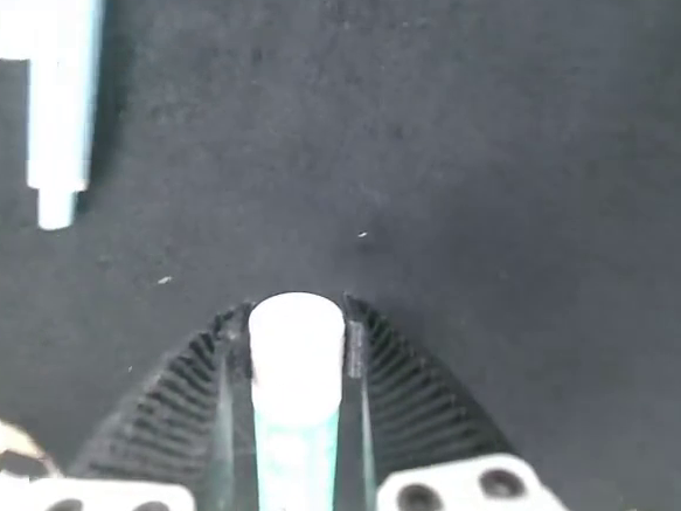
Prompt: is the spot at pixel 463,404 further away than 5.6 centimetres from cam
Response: yes

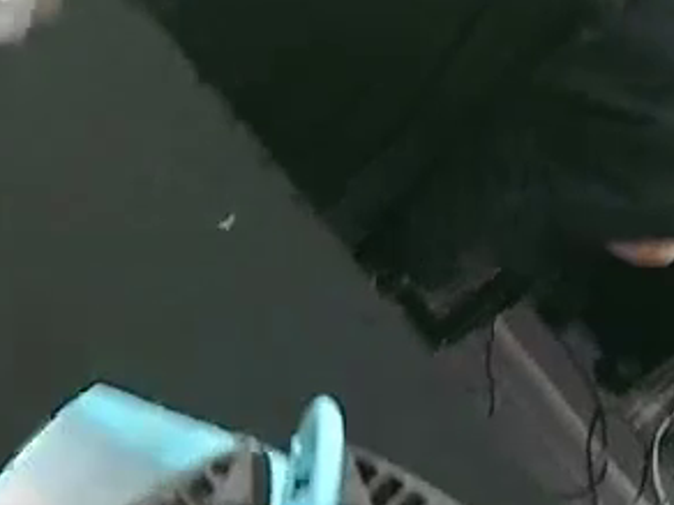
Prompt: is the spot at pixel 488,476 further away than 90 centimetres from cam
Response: no

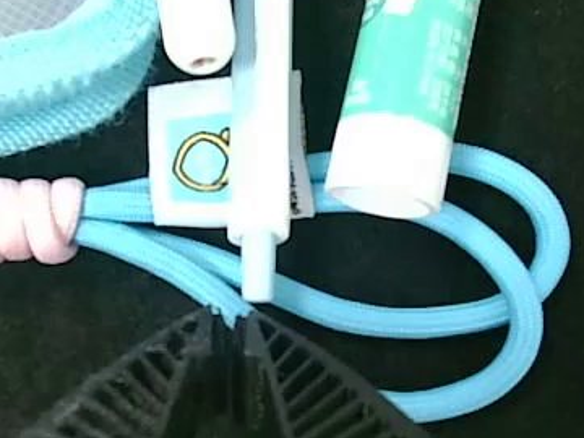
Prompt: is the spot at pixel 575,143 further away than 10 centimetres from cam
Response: yes

